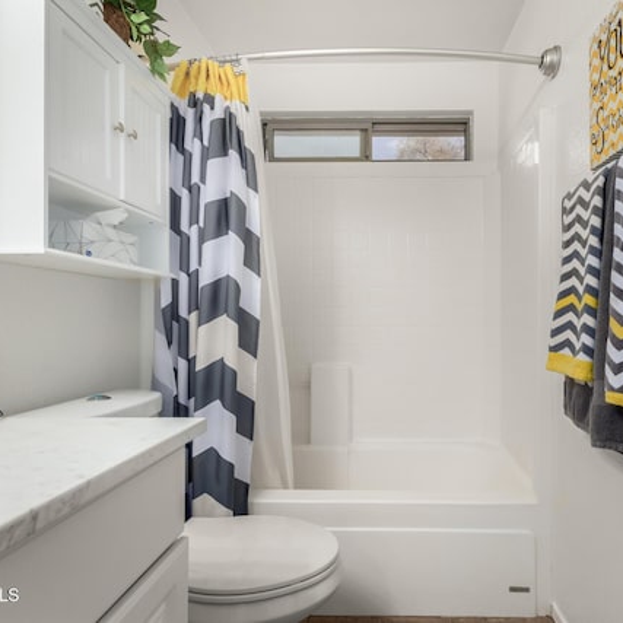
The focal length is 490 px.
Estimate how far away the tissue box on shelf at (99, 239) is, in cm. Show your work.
Edge pixels: (48, 239), (138, 239)
Actual span ≈ 23.2 cm
Span in the image = 138 − 48 = 90 px
Distance from the camera = focal length × actual span ÷ span in the image = 490 × 23.2 ÷ 90 = 126.3 cm
